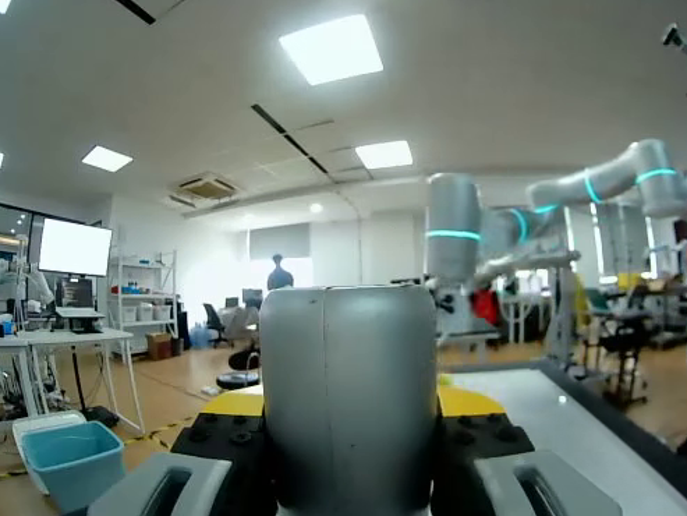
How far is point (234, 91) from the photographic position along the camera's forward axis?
207.2cm

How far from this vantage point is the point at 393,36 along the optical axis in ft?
5.218

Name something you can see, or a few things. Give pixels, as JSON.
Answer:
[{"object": "probe", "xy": [351, 434]}]

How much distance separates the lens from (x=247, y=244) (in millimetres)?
5734

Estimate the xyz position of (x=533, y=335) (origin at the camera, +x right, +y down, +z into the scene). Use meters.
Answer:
(2.996, 1.231, 3.882)

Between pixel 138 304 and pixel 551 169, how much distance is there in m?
6.611

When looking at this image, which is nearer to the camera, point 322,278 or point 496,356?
point 496,356

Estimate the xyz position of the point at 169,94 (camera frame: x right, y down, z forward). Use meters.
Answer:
(-1.499, -1.389, 1.909)

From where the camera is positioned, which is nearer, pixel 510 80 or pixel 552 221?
pixel 552 221

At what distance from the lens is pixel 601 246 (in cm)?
358.3

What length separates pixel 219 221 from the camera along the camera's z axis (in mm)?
5248

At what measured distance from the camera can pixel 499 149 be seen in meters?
3.121

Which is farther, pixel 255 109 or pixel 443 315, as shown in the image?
pixel 255 109

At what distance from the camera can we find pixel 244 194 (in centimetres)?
459.4

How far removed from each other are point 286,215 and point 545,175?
171.30 inches

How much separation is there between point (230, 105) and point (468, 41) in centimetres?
203.1

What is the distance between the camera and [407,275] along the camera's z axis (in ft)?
15.631

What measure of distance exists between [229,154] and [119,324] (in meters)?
2.872
